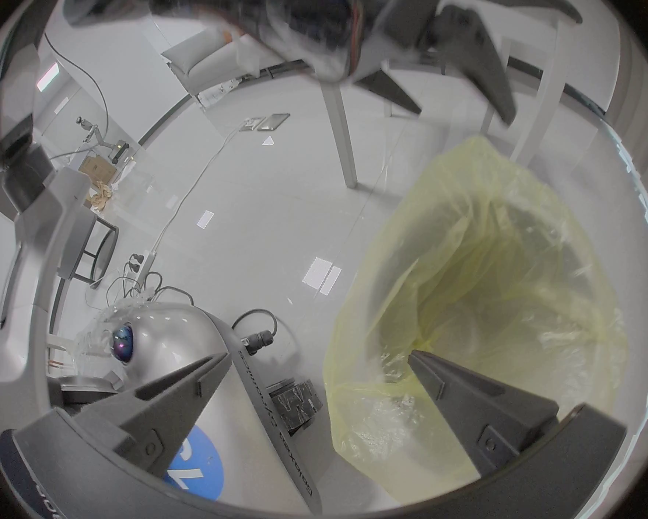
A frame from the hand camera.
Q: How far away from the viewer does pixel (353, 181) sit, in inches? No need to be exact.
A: 18 in.
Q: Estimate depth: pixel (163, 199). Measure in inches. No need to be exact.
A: 31 in.
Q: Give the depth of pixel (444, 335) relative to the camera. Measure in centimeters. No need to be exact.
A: 28 cm.
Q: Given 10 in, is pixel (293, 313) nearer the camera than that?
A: No.
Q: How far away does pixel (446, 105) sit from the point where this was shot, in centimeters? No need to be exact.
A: 54 cm.
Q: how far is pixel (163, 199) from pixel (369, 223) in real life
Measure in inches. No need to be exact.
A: 41 in.
